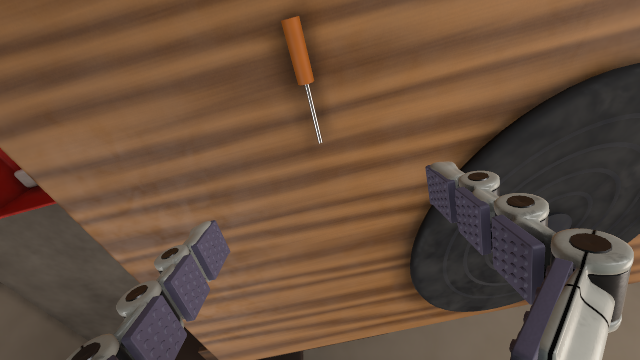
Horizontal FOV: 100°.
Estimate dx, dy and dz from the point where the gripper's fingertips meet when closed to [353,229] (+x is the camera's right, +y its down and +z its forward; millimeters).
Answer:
(51, 60, 269)

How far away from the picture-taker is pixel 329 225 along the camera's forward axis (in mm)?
410

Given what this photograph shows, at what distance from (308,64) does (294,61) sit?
0.014m

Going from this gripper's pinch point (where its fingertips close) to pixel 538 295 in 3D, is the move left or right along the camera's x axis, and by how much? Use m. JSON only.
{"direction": "right", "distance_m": 0.048}

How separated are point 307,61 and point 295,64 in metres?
0.012

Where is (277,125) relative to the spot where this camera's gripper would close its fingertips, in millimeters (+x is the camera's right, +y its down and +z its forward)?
(-52, -82, 169)

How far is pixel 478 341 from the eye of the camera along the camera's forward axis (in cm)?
139.0

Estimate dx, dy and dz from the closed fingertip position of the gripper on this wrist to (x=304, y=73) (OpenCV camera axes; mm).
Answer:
(-17, -125, 123)

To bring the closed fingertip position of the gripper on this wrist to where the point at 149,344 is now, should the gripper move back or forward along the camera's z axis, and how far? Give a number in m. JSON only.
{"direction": "back", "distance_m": 0.061}

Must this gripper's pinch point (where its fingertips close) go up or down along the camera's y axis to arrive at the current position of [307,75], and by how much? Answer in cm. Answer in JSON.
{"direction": "up", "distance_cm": 12.4}

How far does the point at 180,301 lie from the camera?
0.357 feet

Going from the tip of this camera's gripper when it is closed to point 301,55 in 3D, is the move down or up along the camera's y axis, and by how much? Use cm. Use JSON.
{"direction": "up", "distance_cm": 13.9}

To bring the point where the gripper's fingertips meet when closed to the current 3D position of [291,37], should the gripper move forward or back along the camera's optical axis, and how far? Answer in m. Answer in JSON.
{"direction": "forward", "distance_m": 0.105}

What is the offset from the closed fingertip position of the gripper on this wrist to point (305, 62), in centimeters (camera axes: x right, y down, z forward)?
(-1.6, -13.4, 11.9)

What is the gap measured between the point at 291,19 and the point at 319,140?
12.5 centimetres

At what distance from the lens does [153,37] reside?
0.261 meters

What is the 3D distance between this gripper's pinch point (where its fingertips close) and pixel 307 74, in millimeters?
177

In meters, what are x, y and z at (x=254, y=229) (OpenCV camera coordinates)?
(-0.099, 0.075, 0.404)

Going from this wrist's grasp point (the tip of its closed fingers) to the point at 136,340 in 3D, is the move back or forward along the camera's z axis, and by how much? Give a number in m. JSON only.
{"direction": "back", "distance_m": 0.064}

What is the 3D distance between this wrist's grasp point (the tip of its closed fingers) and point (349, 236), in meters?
0.289
